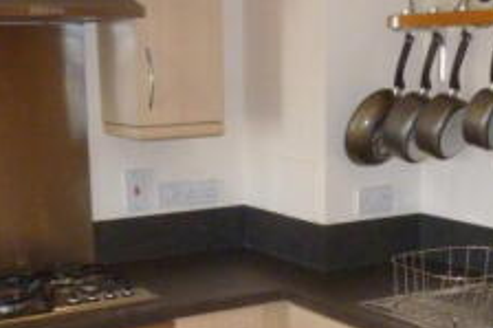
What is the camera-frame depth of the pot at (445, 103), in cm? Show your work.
Opposite edges: (461, 33), (454, 156)
Physical span across the view ≈ 35.8 cm
Apparent span = √((461 - 454)² + (156 - 33)²) = 123 px
Focal length ≈ 930 px
Depth = focal length × physical span / apparent span = 930 × 35.8 / 123 = 270.7 cm
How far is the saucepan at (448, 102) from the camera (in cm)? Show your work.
Opposite edges: (460, 33), (452, 158)
Physical span across the view ≈ 36.4 cm
Apparent span = √((460 - 452)² + (158 - 33)²) = 125 px
Depth = focal length × physical span / apparent span = 930 × 36.4 / 125 = 270.8 cm
